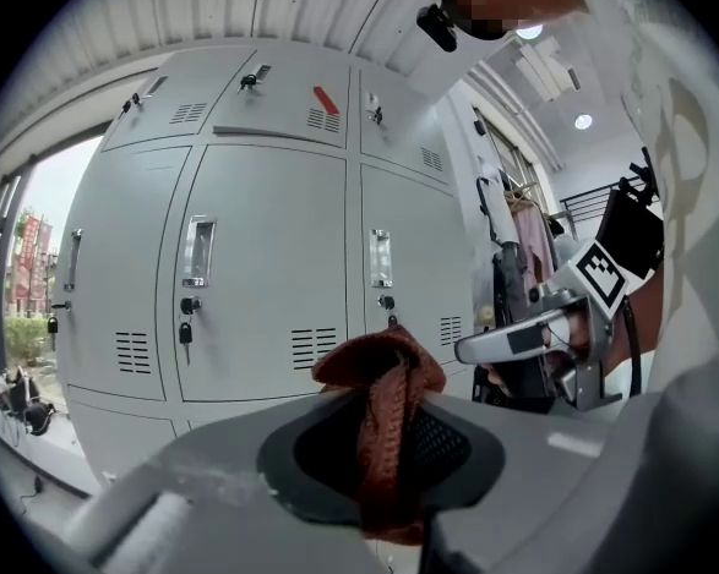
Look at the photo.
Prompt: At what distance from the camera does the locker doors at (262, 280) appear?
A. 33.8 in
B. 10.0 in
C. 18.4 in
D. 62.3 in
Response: B

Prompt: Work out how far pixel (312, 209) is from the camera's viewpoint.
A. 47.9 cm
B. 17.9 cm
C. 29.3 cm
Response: C

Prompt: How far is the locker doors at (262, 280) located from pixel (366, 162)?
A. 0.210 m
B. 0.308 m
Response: B

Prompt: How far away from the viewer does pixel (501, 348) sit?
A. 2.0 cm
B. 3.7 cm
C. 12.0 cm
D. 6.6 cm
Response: C

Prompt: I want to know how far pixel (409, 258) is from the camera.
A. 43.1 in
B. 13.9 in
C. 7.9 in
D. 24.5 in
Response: B

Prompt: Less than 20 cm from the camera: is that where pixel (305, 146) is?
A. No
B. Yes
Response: A

